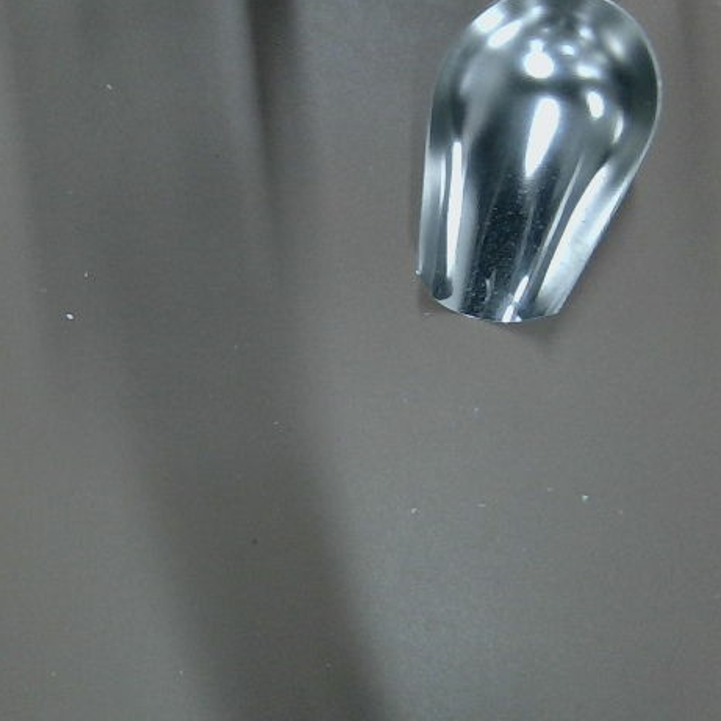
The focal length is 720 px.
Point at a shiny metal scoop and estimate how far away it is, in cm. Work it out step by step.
Location: (546, 96)
Edges: (432, 118), (635, 172)
Size in the image = sqrt((635 - 432)^2 + (172 - 118)^2) = 210 px
Physical size ≈ 9.4 cm
Depth = focal length * physical size / size in the image = 720 * 9.4 / 210 = 32.2 cm
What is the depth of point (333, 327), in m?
0.363
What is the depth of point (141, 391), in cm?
37.2
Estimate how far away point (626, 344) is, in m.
0.353
